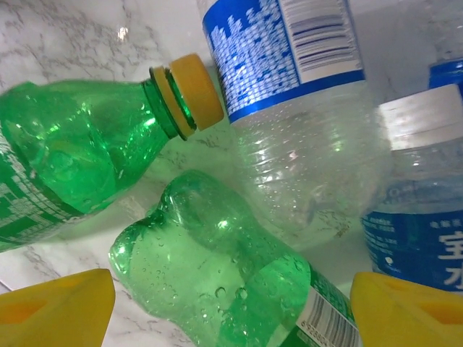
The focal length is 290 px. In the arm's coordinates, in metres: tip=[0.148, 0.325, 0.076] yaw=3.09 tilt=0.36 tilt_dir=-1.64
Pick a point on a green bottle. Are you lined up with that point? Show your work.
Green bottle: pixel (224, 278)
Going straight down, the gripper lands at: (233, 264)
Offset right in the picture ≈ -0.003 m
Offset up in the picture ≈ -0.005 m
Picture right, in the arm's axes = (cos(yaw), sin(yaw)) = (cos(3.09), sin(3.09)) = (-0.999, 0.052)
Picture up, in the arm's axes = (-sin(yaw), cos(yaw)) = (-0.052, -0.999)
Move = offset right * picture right + offset up * picture up = -0.003 * (-0.999, 0.052) + (-0.005) * (-0.052, -0.999) = (0.003, 0.005) m
Goal = tip + move = (0.148, 0.325) + (0.003, 0.005) = (0.151, 0.330) m
Length of the move = sqrt(0.003^2 + 0.005^2) = 0.006 m
Lined up (within 0.02 m)? 0.006 < 0.02, so yes
